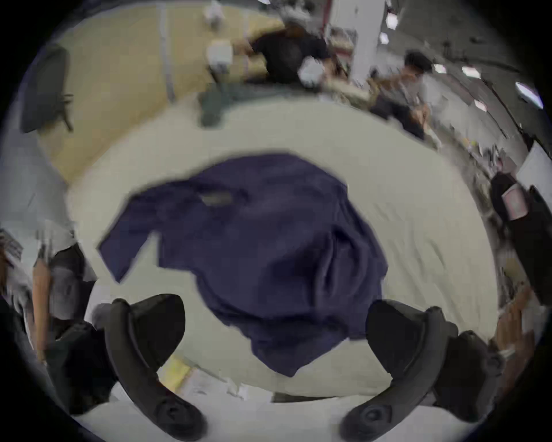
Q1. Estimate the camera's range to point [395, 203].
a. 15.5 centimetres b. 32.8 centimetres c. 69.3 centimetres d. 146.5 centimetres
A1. b

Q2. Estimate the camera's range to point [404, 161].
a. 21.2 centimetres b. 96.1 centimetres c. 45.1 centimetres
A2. c

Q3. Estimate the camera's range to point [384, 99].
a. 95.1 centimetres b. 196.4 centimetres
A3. a

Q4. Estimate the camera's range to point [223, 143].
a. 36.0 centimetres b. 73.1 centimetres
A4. a

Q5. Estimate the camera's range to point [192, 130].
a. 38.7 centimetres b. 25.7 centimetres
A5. a

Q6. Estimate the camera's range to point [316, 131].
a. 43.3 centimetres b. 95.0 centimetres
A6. a

